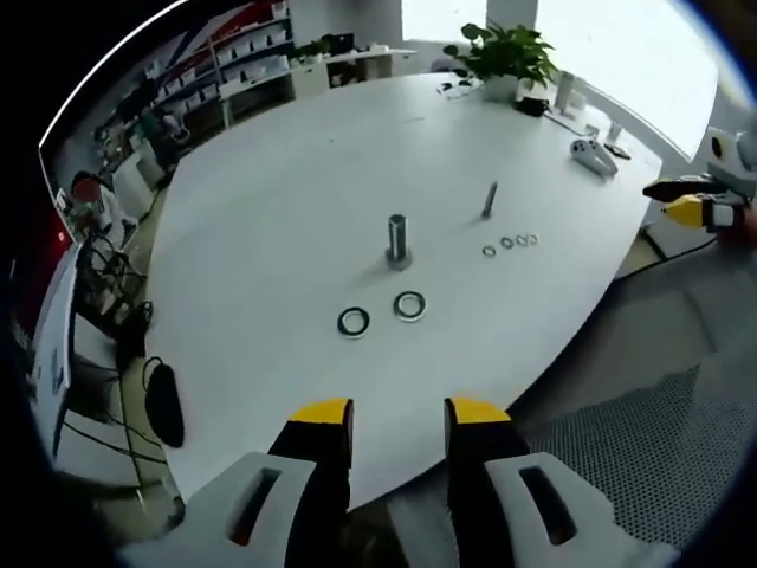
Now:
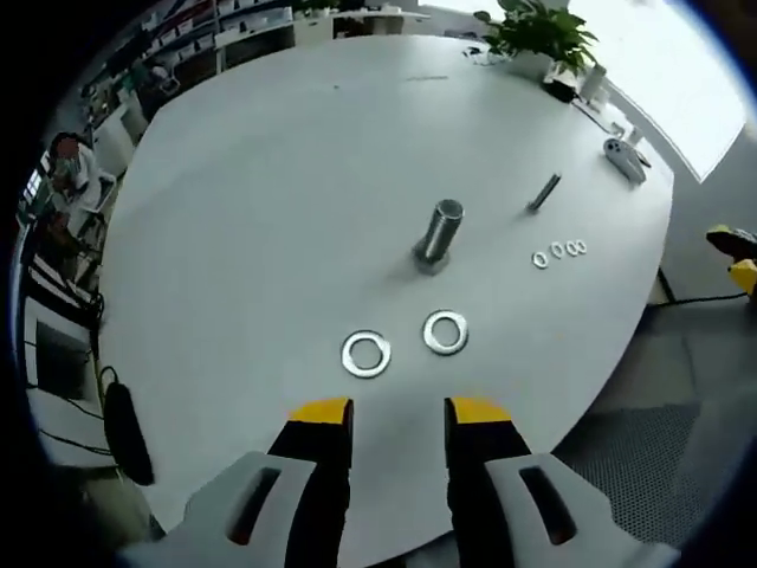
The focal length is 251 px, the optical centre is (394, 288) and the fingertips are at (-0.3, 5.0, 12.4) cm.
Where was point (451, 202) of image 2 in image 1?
[398, 216]
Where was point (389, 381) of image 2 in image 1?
[370, 340]
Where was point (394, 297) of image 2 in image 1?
[373, 286]
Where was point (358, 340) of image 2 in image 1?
[348, 315]
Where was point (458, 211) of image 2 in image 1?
[401, 220]
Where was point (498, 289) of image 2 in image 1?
[453, 274]
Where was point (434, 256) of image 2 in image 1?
[399, 255]
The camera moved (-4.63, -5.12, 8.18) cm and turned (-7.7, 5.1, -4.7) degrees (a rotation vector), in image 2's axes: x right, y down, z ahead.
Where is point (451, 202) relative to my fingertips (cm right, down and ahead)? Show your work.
In image 1: (398, 216)
Lens distortion: small
Corrected for the turn = (398, 216) rotated by (7.7, -5.1, 4.7) degrees = (383, 177)
Disparity in x = 383 - 451 = -68 px
Pixels from centre = 383 - 394 = -11 px
Depth = (focal length · move right - pixels from centre · move ahead) / disparity = (251 · (-4.63) - (-11) · 8.18) / (-68) = (-1162.13 - (-89.98)) / (-68) = -1072.15 / (-68) = 15.8 cm
Right of the camera ≈ 3.8 cm
Down from the camera ≈ -5.7 cm
From the fingertips = (right, down, depth) - fingertips = (3.8, -5.7, 15.8) - (-0.3, 5.0, 12.4) = (4.1, -10.7, 3.4) cm
Between the fingers? no
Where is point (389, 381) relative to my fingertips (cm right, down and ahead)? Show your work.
In image 1: (370, 340)
Lens distortion: small
Corrected for the turn = (370, 340) rotated by (7.7, -5.1, 4.7) degrees = (345, 303)
Disparity in y = 303 - 381 = -78 px
Pixels from centre = 303 - 288 = 15 px
Depth = (focal length · move down - pixels from centre · move ahead) / disparity = (251 · (-5.12) - 15 · 8.18) / (-78) = (-1285.12 - 122.7) / (-78) = -1407.82 / (-78) = 18.0 cm
Right of the camera ≈ -0.3 cm
Down from the camera ≈ 7.0 cm
From the fingertips = (right, down, depth) - fingertips = (-0.3, 7.0, 18.0) - (-0.3, 5.0, 12.4) = (0.0, 2.0, 5.6) cm
Between the fingers? no
